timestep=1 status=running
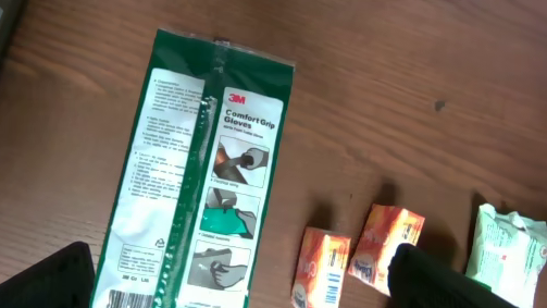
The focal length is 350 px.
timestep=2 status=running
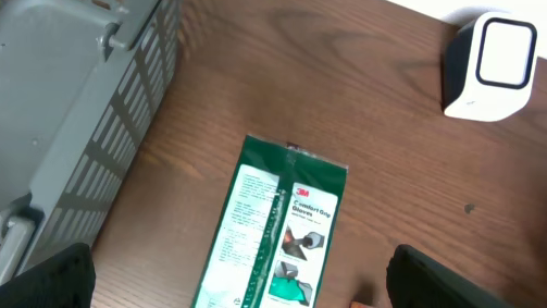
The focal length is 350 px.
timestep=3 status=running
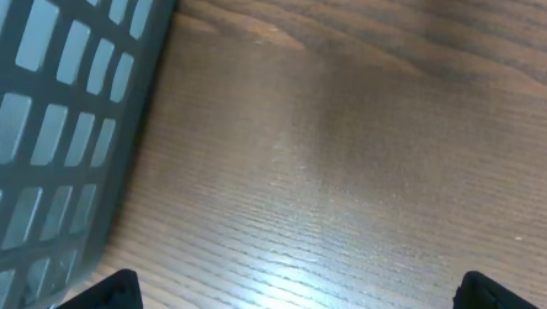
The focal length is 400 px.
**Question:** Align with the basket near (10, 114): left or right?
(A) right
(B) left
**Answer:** B

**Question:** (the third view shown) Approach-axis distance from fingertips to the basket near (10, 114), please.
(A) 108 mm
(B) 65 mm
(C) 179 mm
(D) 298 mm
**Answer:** B

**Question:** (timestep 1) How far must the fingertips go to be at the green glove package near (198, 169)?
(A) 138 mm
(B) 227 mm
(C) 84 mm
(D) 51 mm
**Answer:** B

